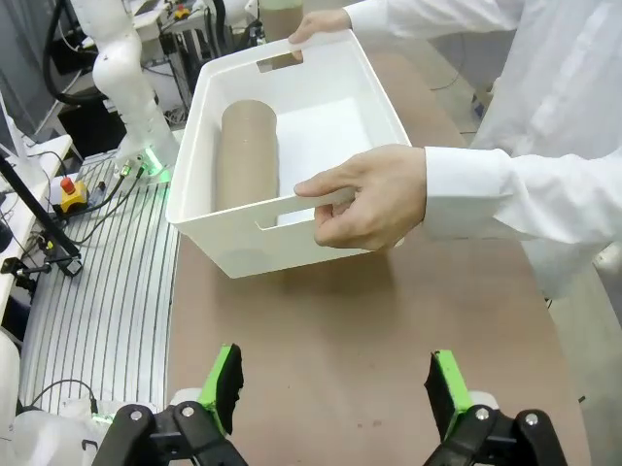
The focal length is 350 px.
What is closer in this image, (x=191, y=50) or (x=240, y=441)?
(x=240, y=441)

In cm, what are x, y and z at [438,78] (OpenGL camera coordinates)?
(106.2, 139.4, -252.1)

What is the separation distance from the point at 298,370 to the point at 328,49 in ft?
1.694

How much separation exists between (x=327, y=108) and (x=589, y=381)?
1600 millimetres

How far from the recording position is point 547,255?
50.6 centimetres

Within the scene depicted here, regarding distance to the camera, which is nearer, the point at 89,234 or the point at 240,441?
the point at 240,441

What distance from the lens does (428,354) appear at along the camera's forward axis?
452 mm

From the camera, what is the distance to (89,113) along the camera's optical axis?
1.855 meters

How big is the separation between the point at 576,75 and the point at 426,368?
0.475 meters

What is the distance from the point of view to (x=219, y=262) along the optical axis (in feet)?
1.297

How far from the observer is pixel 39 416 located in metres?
0.328

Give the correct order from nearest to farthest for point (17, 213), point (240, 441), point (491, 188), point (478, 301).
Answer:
point (491, 188), point (240, 441), point (478, 301), point (17, 213)

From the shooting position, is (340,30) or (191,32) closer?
(340,30)

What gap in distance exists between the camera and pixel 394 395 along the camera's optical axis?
42.5 centimetres

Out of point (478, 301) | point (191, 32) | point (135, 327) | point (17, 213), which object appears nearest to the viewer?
point (478, 301)

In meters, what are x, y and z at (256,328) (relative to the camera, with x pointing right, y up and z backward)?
(-0.081, -0.123, -0.499)

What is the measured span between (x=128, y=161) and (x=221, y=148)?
22.10 inches

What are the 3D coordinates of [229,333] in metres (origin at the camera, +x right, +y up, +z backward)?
(-0.121, -0.131, -0.496)

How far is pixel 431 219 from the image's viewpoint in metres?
0.302

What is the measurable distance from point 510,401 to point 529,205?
287 millimetres

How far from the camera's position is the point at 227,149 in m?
0.450

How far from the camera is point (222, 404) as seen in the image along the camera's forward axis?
102 millimetres

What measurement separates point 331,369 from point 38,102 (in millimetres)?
4354
